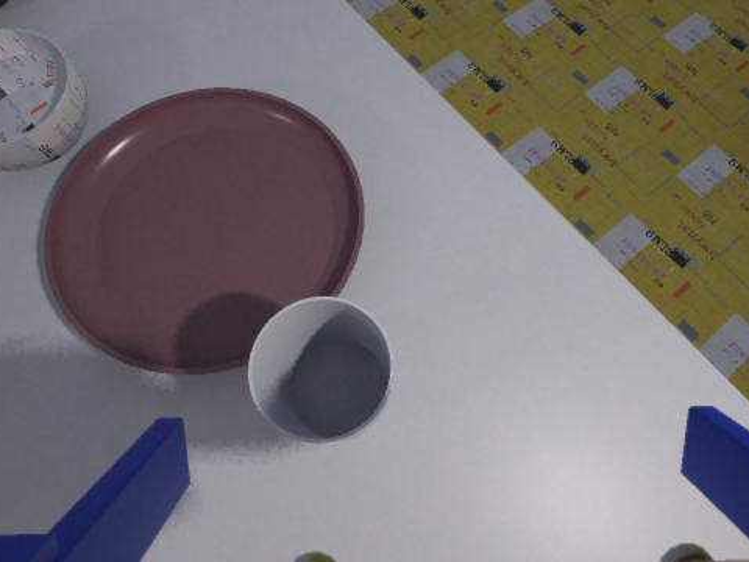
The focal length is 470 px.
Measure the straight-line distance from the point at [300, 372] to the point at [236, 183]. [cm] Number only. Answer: 12
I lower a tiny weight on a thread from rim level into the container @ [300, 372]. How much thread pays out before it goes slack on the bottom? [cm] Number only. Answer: 8
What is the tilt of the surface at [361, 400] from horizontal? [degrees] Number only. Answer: 0
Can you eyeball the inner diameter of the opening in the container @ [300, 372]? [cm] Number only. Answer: 5
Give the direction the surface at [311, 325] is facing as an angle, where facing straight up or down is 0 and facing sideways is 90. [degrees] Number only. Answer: 90
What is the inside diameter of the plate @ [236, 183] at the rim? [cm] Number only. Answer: 16
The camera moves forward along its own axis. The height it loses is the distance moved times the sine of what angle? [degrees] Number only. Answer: 71
